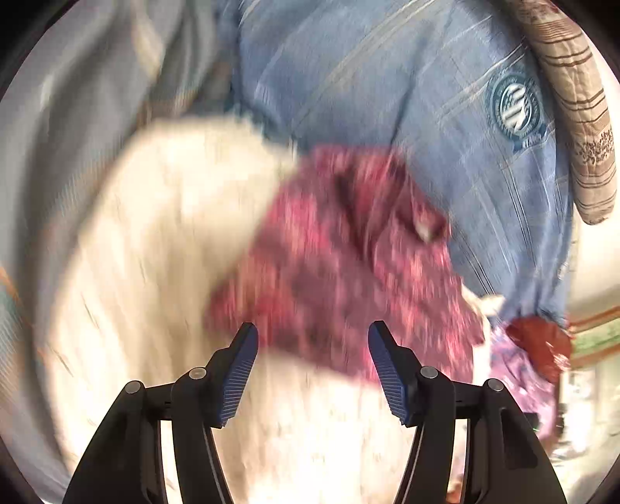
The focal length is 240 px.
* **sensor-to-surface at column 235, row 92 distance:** 0.271 metres
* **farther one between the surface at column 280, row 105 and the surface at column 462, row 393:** the surface at column 280, row 105
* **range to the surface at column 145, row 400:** 0.057 metres
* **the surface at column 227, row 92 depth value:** 0.265 metres
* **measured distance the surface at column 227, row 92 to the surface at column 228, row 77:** 0.024 metres
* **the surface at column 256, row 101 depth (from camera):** 0.287 metres
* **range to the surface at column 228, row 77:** 0.246 metres
